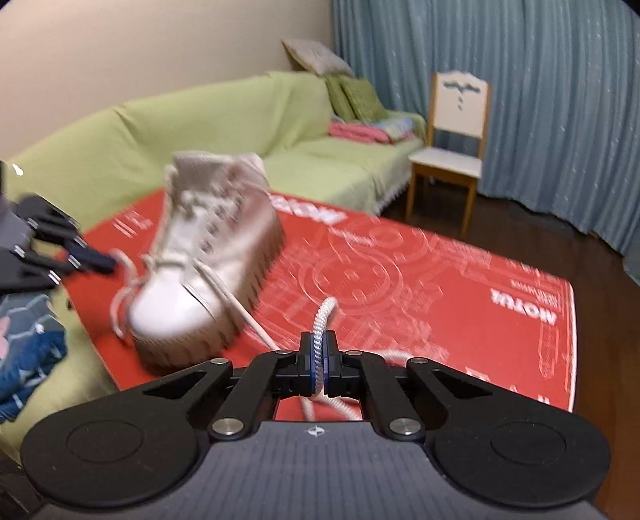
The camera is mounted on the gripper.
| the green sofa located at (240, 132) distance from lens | 133.2 centimetres |
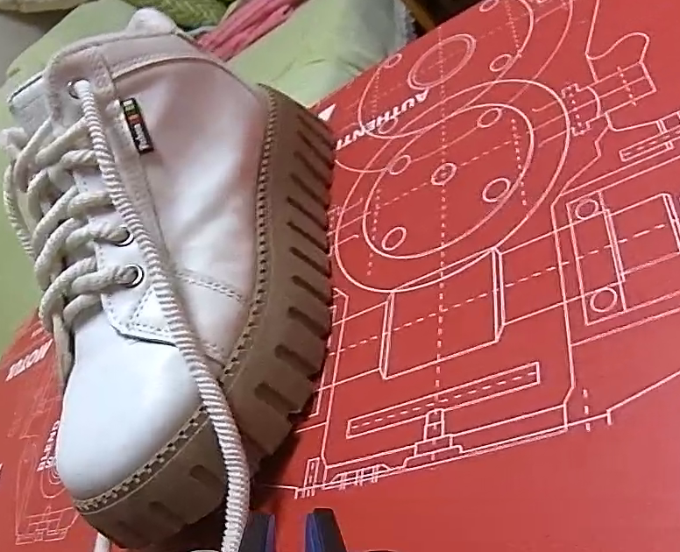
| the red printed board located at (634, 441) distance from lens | 14.2 centimetres |
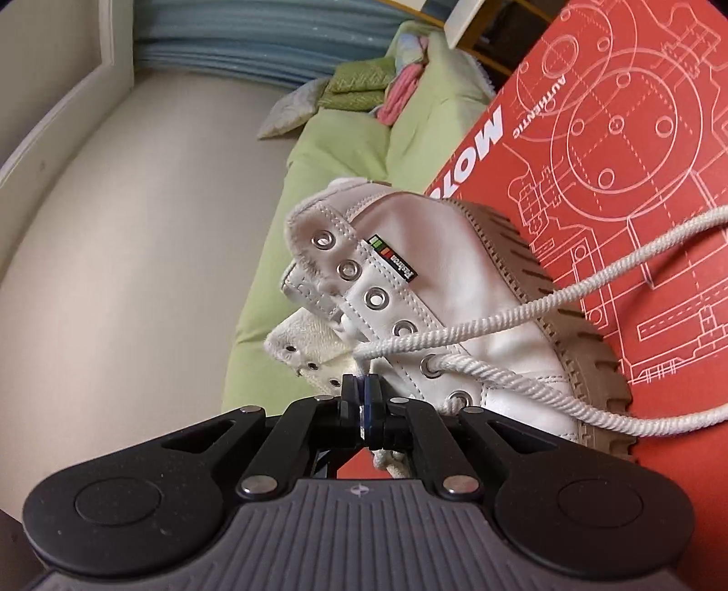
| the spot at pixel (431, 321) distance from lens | 12.4 centimetres |
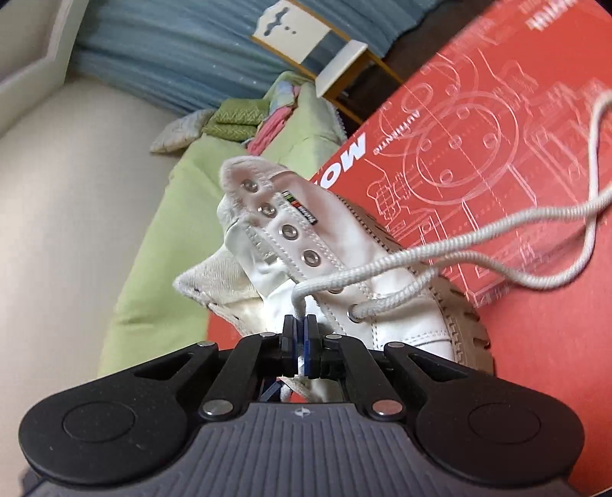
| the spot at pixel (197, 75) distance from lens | 186.5 centimetres |
